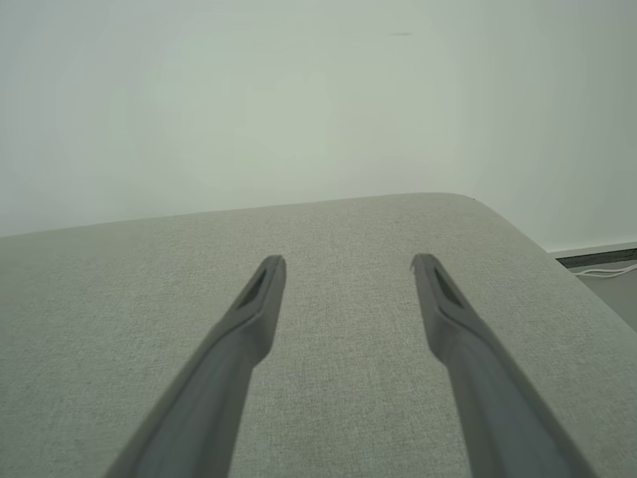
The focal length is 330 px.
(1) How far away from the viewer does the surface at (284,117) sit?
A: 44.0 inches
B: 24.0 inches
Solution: B: 24.0 inches
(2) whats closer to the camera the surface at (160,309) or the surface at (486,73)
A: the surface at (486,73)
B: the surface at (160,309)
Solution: B: the surface at (160,309)
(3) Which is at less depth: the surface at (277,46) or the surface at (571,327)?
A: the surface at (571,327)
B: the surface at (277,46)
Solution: A: the surface at (571,327)
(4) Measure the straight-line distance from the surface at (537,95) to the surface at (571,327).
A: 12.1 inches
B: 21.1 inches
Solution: B: 21.1 inches
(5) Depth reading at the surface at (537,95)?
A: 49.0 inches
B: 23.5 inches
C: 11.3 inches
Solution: B: 23.5 inches
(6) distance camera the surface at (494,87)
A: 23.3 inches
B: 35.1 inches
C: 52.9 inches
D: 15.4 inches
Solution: A: 23.3 inches
